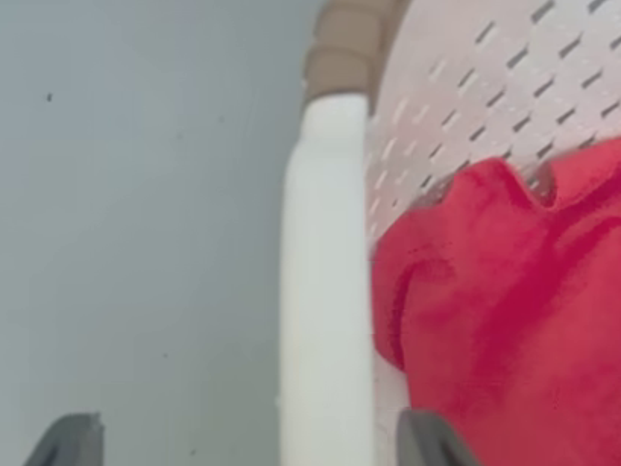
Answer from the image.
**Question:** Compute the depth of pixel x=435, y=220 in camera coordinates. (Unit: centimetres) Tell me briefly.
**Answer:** In camera coordinates, pixel x=435, y=220 has a depth of 22.9 cm.

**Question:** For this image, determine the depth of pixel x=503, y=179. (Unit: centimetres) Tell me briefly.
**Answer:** The camera sees pixel x=503, y=179 at a depth of 23.2 cm.

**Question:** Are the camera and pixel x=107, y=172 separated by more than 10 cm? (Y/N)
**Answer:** Y

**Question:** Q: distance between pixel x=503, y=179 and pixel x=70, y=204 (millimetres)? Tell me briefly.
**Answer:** The straight-line distance between pixel x=503, y=179 and pixel x=70, y=204 is 142 mm.

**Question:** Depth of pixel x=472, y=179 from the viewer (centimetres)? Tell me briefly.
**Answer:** Pixel x=472, y=179 is at a depth of 23.0 cm.

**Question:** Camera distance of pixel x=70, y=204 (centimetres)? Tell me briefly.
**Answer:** From the lens, pixel x=70, y=204 is about 25.3 cm away.

